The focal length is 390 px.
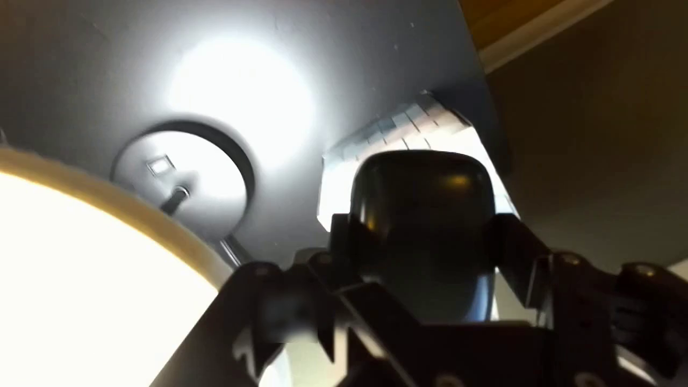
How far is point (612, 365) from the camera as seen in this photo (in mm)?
73

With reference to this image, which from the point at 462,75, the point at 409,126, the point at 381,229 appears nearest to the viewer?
the point at 381,229

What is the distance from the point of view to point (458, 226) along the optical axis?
0.154 metres

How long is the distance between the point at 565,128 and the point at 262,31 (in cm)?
48.9

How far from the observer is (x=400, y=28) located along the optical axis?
1.080ft

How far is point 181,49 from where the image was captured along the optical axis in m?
0.328

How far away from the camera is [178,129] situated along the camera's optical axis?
344mm

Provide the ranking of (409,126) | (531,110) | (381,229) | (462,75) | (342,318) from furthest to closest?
(531,110)
(462,75)
(409,126)
(381,229)
(342,318)

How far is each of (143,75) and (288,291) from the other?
0.980 feet

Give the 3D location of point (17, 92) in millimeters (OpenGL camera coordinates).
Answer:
(-279, 87, -335)

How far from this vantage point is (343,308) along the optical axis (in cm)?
9.6

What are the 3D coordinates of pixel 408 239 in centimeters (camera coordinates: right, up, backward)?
(2.4, -1.8, -15.3)

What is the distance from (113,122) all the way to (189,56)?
94mm

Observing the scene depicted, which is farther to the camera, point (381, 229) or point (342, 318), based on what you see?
point (381, 229)

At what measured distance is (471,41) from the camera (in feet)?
1.106

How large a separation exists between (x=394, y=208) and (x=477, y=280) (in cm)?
4.3

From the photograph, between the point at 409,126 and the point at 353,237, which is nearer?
the point at 353,237

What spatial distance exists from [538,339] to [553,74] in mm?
774

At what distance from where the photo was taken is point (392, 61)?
0.341 meters

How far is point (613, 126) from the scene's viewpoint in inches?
21.72

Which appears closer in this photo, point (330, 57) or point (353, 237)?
point (353, 237)

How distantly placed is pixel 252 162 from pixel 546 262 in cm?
29.8

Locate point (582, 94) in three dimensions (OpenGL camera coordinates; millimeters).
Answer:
(384, 163, -643)
